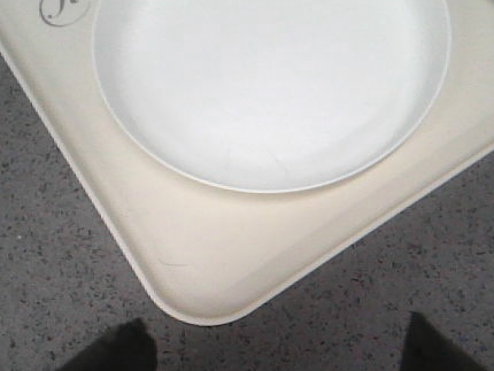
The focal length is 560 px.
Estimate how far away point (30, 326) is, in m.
0.269
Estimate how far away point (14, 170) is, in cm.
29.7
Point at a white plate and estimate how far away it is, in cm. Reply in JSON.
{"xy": [256, 90], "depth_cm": 30.6}
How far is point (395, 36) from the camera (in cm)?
31.5
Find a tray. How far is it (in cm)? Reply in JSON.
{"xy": [213, 252], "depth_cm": 27.8}
